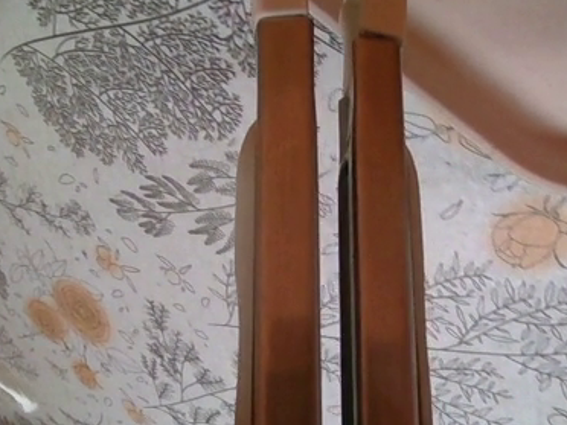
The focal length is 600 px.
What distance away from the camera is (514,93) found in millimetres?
138

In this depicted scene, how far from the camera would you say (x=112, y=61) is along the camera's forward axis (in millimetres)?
213

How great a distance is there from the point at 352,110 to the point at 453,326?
0.391ft

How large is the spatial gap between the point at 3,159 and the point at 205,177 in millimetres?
122

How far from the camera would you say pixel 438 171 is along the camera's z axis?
0.531 feet

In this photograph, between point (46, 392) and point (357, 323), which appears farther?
point (46, 392)

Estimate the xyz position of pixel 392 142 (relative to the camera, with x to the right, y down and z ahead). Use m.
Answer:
(0.015, -0.009, 0.081)

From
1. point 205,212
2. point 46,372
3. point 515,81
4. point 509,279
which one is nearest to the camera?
point 515,81

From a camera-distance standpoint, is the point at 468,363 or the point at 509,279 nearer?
the point at 509,279

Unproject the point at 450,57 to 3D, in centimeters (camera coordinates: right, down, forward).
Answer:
(4.0, -3.7, 14.3)

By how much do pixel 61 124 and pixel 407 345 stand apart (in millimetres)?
207

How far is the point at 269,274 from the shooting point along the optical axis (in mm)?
76

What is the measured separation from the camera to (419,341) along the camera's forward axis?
0.075 metres

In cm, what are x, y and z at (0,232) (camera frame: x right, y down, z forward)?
(-14.6, 1.1, 31.7)

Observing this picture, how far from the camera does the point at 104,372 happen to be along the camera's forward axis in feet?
1.078

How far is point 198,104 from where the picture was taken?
20.0cm

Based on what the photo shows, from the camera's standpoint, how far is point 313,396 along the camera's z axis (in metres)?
0.072

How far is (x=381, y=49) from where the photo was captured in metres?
0.086

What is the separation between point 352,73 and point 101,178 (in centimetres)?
18.3

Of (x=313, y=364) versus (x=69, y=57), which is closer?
(x=313, y=364)

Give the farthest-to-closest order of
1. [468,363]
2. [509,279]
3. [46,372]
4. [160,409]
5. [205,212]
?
[46,372] → [160,409] → [205,212] → [468,363] → [509,279]

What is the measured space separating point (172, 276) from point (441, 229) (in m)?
0.125
